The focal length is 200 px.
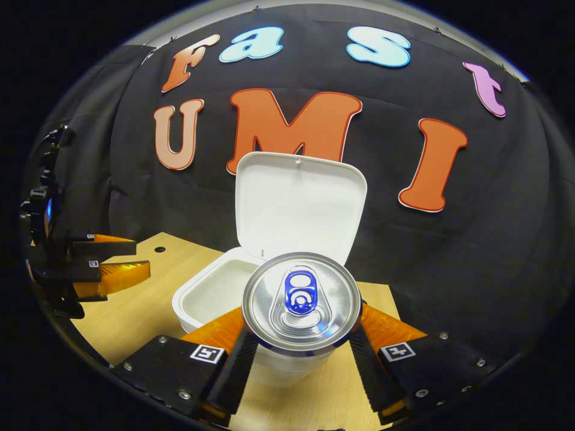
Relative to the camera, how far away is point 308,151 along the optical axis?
43.1cm

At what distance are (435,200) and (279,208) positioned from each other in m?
0.415

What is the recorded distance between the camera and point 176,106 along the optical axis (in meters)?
0.489

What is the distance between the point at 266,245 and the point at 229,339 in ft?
0.713

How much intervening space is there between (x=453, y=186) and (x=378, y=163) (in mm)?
227

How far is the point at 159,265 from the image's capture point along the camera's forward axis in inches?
21.75

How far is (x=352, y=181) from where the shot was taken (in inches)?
8.60

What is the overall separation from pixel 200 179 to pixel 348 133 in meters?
0.466

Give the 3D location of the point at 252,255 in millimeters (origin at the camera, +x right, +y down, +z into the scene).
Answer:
(-59, 75, 312)

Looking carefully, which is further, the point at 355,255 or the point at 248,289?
the point at 355,255

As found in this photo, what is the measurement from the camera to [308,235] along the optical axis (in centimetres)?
26.8

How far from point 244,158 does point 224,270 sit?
19.2cm

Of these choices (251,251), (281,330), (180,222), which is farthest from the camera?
(180,222)

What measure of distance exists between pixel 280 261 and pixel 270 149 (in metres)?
0.407

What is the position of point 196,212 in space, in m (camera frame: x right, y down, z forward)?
(-0.324, -0.015, 0.633)

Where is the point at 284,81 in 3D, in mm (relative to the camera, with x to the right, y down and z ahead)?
(-14, -389, 376)

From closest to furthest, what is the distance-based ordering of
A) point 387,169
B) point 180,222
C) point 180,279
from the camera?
point 387,169 < point 180,279 < point 180,222

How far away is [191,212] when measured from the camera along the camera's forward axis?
64.2 cm

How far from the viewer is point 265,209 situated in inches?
10.88

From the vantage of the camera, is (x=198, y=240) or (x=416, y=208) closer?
(x=416, y=208)

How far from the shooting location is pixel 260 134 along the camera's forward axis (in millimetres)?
447

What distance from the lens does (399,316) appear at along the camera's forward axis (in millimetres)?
553

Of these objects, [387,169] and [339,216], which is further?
[387,169]
